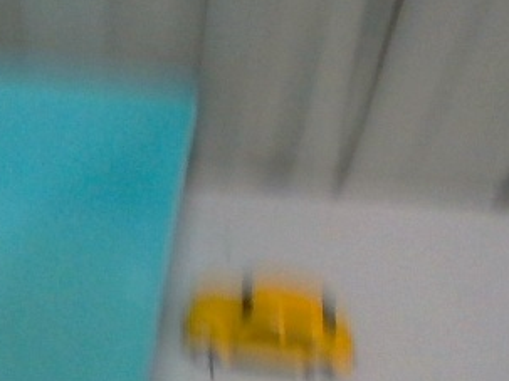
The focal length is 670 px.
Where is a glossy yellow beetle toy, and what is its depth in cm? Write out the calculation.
Location: (269, 321)
Edges: (186, 318), (350, 330)
Apparent size = sqrt((350 - 186)**2 + (330 - 318)**2) = 164 px
True size ~ 9.9 cm
Depth = focal length * true size / apparent size = 670 * 9.9 / 164 = 40.4 cm
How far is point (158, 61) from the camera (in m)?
0.497
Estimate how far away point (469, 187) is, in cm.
52.3
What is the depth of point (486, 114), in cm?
51.8
